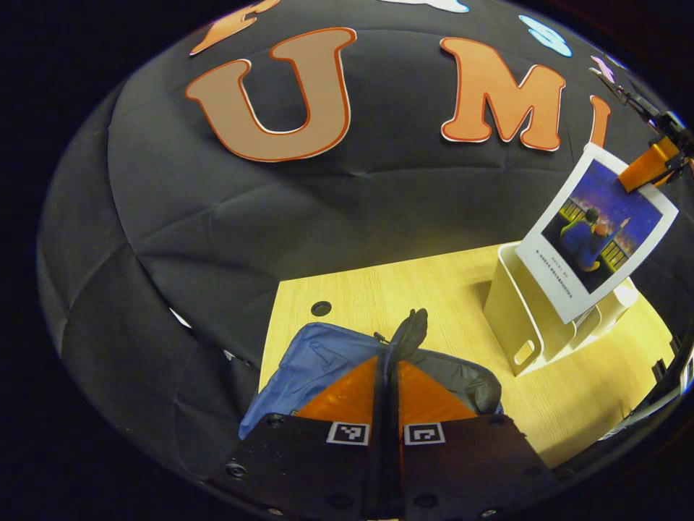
what's the real distance the surface at column 508, row 325 to the bookshelf at column 517, row 316
Measure in millimetres. Roughly is fine. Leave out the unit.
47
How far does the bookshelf at column 517, row 316 lie from the point of view of this shot? Measure in millimetres. Roughly is fine. Leave out the unit.
320
Estimate the camera's range to the surface at column 504, row 113. Measure in millimetres. Roughly is fine. Leave out the unit.
297
Hey, which is nearer the camera, the surface at column 541, row 341 or the surface at column 255, row 269?
surface at column 541, row 341
Estimate how far from the lens the surface at column 401, row 215 is. Measure in millimetres. Roughly is fine. Leave out the unit.
538
Length of the straight line joining the surface at column 500, row 138 and the surface at column 504, row 113? Measure in millimetres. Roughly is fine. Leave out the unit.
71
Is the surface at column 500, row 138 set back farther from the camera than the surface at column 450, row 252? (yes/no)
No
